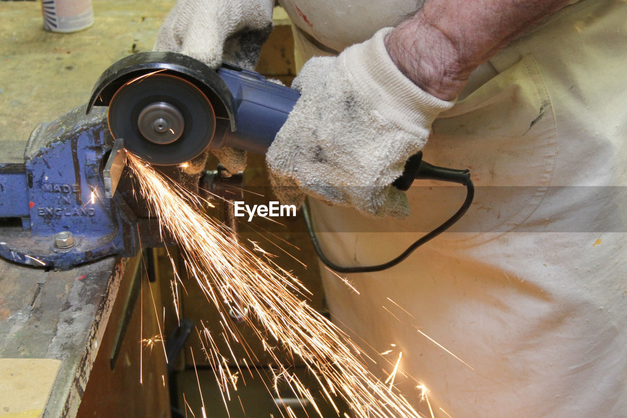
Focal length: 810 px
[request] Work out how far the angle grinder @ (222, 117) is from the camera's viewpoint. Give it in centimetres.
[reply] ~82.5 centimetres
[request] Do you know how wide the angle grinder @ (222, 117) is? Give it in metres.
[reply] ~0.106 metres
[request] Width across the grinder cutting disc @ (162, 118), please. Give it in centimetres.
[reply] ~10.6 centimetres
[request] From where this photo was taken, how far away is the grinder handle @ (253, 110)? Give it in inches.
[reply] ~32.4 inches
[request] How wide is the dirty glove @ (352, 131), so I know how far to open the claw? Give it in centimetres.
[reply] ~13.5 centimetres
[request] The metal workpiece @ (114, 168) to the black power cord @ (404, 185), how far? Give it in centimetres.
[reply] ~29.9 centimetres
